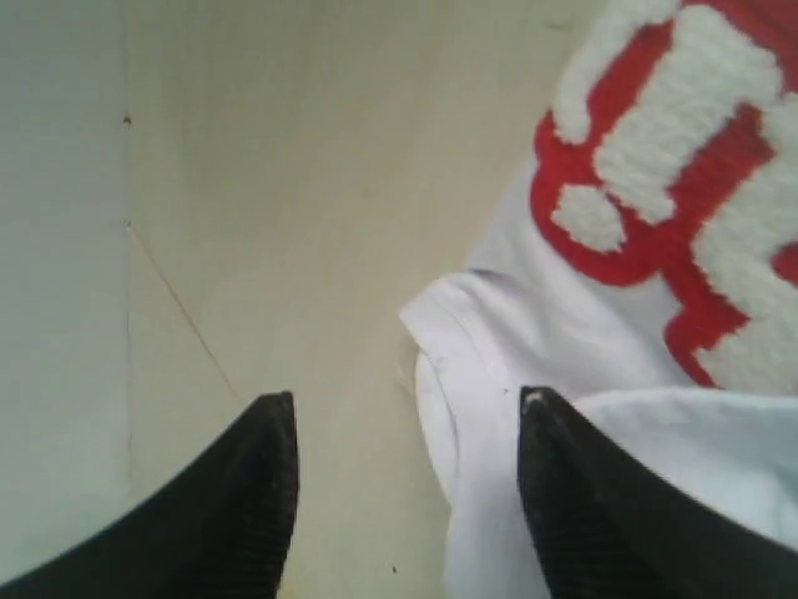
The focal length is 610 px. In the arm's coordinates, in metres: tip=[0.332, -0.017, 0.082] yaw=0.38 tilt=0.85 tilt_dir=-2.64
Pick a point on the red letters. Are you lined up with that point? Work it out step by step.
Red letters: pixel (673, 164)
Spot straight below the gripper: (618, 308)
Offset right in the image ~ 0.011 m
Offset up in the image ~ 0.044 m
Image right, in the arm's axes = (cos(yaw), sin(yaw)) = (cos(0.38), sin(0.38)) = (0.929, 0.371)
Image up, in the arm's axes = (-sin(yaw), cos(yaw)) = (-0.371, 0.929)
Move = offset right * image right + offset up * image up = 0.011 * (0.929, 0.371) + 0.044 * (-0.371, 0.929) = (-0.006, 0.045) m
New position = tip + move = (0.332, -0.017) + (-0.006, 0.045) = (0.326, 0.028) m
Distance to move = sqrt((-0.006)**2 + 0.045**2) = 0.045 m
Lined up (within 0.02 m)? 0.045 >= 0.02, so no
